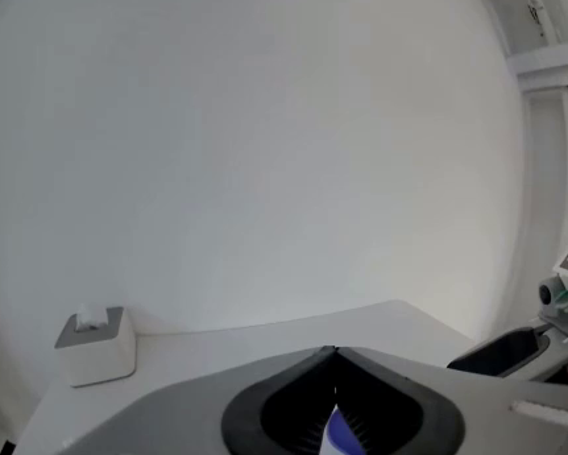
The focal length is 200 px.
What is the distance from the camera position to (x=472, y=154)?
0.494 meters

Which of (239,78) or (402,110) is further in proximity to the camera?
(402,110)

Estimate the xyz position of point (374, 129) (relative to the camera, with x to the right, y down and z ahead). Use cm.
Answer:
(19.5, -22.7, 40.1)

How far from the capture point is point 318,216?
39.5 cm

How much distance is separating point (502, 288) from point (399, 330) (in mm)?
1107

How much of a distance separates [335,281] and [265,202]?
0.228m

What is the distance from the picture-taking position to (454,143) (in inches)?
18.31

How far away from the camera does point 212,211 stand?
0.353 m

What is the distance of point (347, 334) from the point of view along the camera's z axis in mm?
354

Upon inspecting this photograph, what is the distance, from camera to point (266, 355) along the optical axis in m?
0.308

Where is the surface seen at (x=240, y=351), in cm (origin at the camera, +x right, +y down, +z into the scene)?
(-8.6, 21.6, 32.0)

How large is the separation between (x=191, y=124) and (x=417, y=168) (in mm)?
511

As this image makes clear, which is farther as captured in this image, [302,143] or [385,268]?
[385,268]

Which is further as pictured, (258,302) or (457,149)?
(457,149)

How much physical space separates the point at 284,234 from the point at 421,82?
0.564 metres

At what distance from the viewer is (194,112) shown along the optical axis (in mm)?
325

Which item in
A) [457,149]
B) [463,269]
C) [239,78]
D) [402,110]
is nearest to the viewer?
[239,78]

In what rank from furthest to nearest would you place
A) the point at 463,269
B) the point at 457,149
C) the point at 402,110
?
the point at 463,269, the point at 457,149, the point at 402,110

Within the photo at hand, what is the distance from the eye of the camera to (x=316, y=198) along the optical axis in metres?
0.391

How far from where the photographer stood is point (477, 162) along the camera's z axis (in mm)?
506

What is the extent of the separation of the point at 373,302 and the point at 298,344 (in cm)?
24.6

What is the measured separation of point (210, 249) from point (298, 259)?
0.168 meters

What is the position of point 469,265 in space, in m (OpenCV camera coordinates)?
(0.720, 0.135, 0.557)
